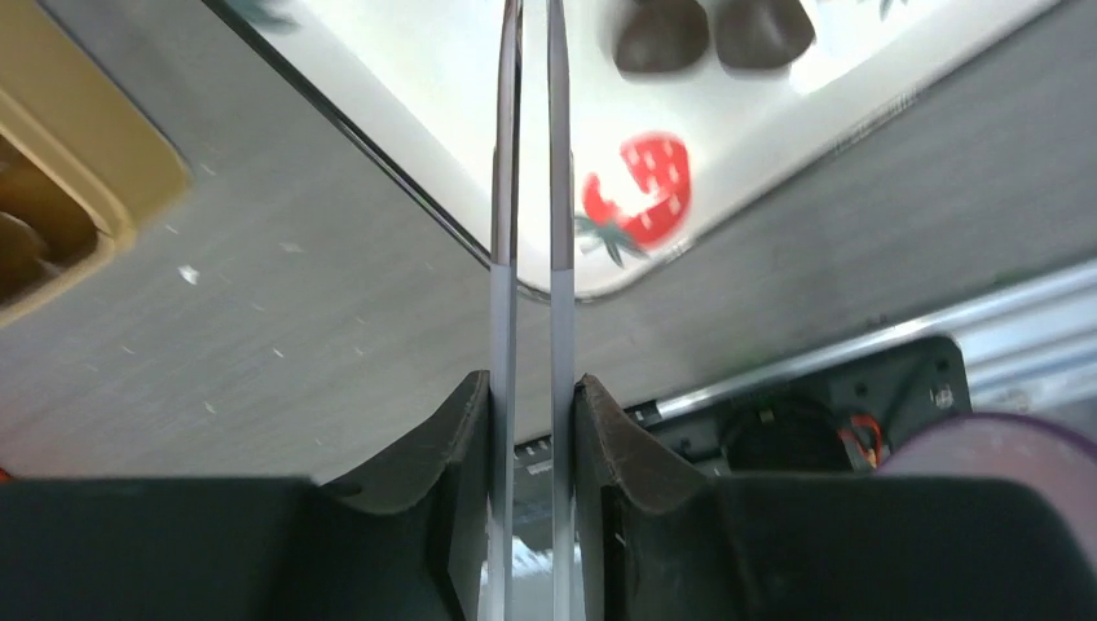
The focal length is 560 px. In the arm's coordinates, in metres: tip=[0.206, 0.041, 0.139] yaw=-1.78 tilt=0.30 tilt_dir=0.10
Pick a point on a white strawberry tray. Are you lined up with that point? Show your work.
White strawberry tray: at (695, 136)
Going straight down, the gripper lands at: (560, 198)
Gap right in the image ≈ 0.057 m
Gap up in the image ≈ 0.031 m
Image right, in the arm's axes = (cos(yaw), sin(yaw)) = (cos(-1.78), sin(-1.78)) = (-0.208, -0.978)
Image up, in the arm's axes = (-sin(yaw), cos(yaw)) = (0.978, -0.208)
Move = gap right × image right + gap up × image up = 0.057 × (-0.208, -0.978) + 0.031 × (0.978, -0.208) = (0.018, -0.062) m
Goal = tip + move = (0.206, 0.041) + (0.018, -0.062) = (0.224, -0.021) m
Distance to move = √(0.018² + (-0.062)²) = 0.065 m
Lined up (within 0.02 m)? 0.065 ≥ 0.02, so no
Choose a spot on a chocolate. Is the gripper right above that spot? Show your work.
Chocolate: at (763, 26)
Going straight down, the gripper lands at: (560, 198)
Gap right in the image ≈ 0.070 m
Gap up in the image ≈ 0.075 m
Image right, in the arm's axes = (cos(yaw), sin(yaw)) = (cos(-1.78), sin(-1.78)) = (-0.208, -0.978)
Image up, in the arm's axes = (-sin(yaw), cos(yaw)) = (0.978, -0.208)
Move = gap right × image right + gap up × image up = 0.070 × (-0.208, -0.978) + 0.075 × (0.978, -0.208) = (0.059, -0.084) m
Goal = tip + move = (0.206, 0.041) + (0.059, -0.084) = (0.265, -0.043) m
Distance to move = √(0.059² + (-0.084)²) = 0.103 m
Lined up (within 0.02 m)? 0.103 ≥ 0.02, so no
